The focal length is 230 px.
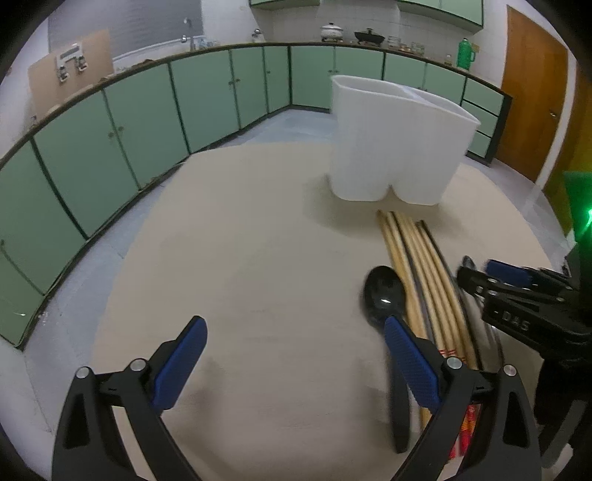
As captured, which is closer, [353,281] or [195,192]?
[353,281]

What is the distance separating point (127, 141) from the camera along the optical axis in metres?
0.870

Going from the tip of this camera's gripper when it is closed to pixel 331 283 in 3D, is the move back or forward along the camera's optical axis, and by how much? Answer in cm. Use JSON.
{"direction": "forward", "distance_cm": 4.6}

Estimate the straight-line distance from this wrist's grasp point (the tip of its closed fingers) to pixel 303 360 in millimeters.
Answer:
39

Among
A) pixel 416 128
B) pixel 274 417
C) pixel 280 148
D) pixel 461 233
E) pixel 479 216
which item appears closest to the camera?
pixel 274 417

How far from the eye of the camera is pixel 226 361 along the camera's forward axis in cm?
13.8

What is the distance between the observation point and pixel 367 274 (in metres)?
0.172

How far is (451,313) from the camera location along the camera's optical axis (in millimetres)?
151

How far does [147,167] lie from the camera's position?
107.5 cm

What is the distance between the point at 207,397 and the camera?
121mm

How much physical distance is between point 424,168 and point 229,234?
0.688 ft

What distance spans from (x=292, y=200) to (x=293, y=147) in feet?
0.432

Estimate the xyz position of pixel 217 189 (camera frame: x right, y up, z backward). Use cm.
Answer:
(-9.7, 7.7, -26.0)

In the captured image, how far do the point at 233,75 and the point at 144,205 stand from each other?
111.9cm

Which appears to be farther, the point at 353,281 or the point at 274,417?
the point at 353,281

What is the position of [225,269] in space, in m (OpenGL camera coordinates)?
(-0.060, -0.015, -0.187)

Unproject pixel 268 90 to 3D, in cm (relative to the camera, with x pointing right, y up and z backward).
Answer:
(-24.7, 146.7, -167.5)

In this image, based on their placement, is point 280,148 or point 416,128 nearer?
point 416,128

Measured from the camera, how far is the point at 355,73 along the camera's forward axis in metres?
1.529

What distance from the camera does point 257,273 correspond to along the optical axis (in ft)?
0.603

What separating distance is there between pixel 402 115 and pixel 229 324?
0.215 m

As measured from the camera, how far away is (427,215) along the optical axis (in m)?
0.228

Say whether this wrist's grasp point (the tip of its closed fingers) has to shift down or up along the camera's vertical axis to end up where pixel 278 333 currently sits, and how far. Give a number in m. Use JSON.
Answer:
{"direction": "down", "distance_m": 0.022}

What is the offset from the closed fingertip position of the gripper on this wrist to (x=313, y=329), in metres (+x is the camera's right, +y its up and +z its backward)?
(0.012, -0.020, -0.023)

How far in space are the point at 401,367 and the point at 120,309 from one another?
22.4cm

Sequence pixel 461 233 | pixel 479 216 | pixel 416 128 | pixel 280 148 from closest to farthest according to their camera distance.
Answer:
pixel 416 128 → pixel 461 233 → pixel 479 216 → pixel 280 148

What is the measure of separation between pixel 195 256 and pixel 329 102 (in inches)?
90.35
